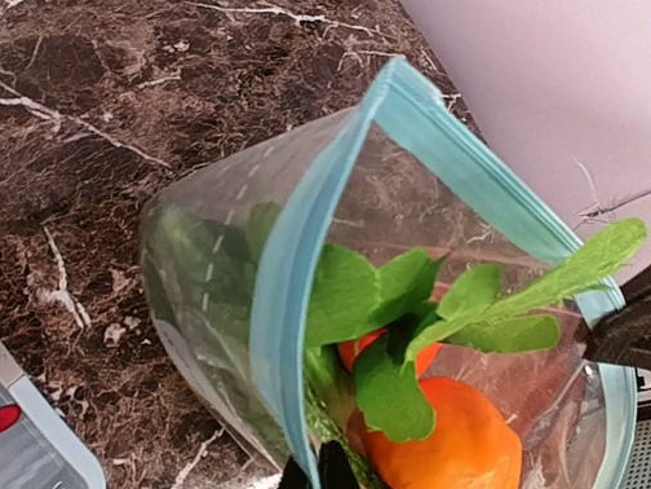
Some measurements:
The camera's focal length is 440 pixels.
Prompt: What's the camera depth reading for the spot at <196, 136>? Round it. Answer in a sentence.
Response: The camera depth at the spot at <196, 136> is 34 centimeters.

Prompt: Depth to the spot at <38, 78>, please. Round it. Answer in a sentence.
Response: The spot at <38, 78> sits 27 centimeters from the camera.

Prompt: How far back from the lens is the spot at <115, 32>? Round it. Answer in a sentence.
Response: The distance from the camera to the spot at <115, 32> is 32 centimeters.

